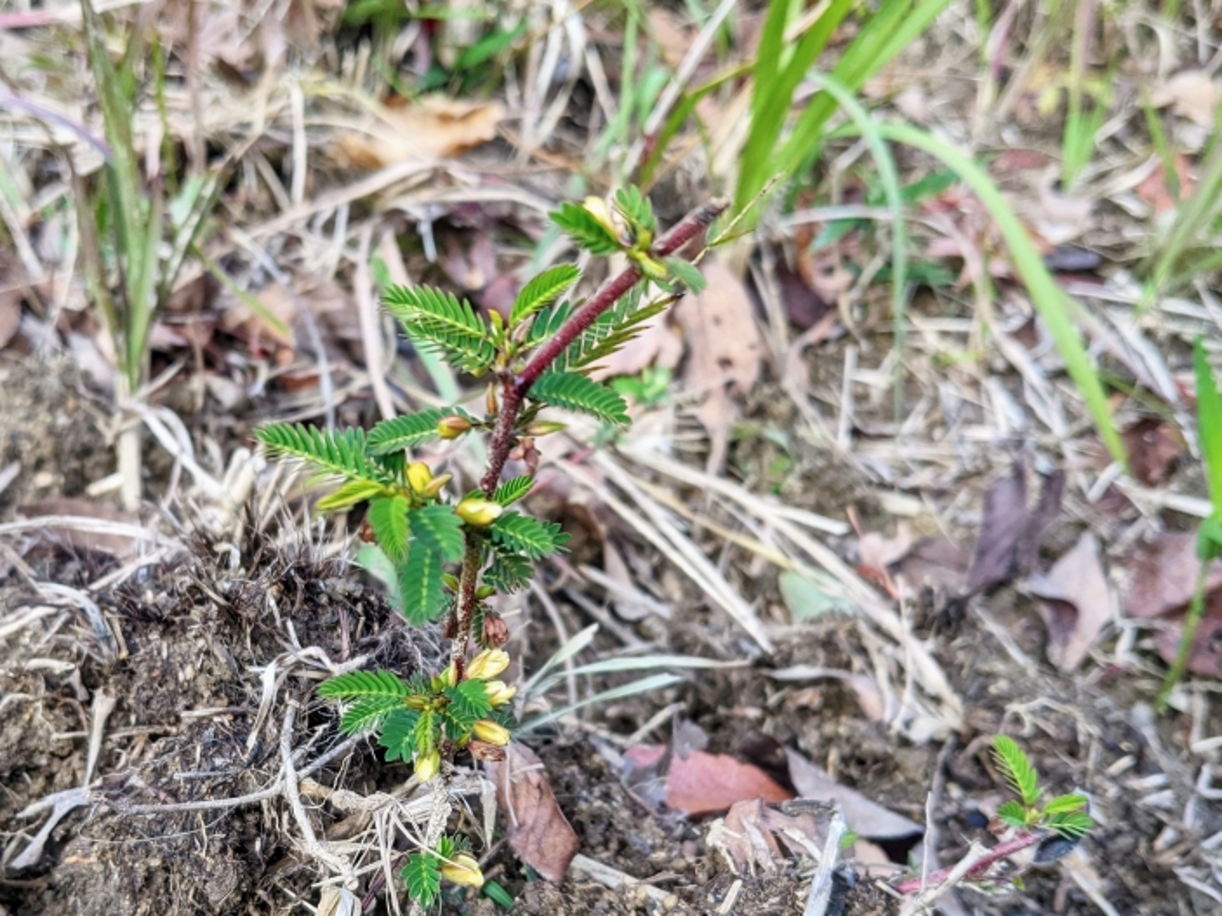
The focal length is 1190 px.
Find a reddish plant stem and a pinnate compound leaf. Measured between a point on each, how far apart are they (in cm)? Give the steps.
Reddish plant stem: at (524, 386), depth ≈ 18.4 cm
Pinnate compound leaf: at (324, 449), depth ≈ 17.8 cm
Offset in the image plane ≈ 3.2 cm
Depth offset = 18.4 − 17.8 = 0.6 cm
Distance = √(offset in the image plane² + depth offset²) = √(3.2² + 0.6²) = 3.3 cm
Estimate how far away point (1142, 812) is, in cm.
32.1
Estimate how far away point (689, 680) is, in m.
0.322
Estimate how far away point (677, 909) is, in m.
0.235
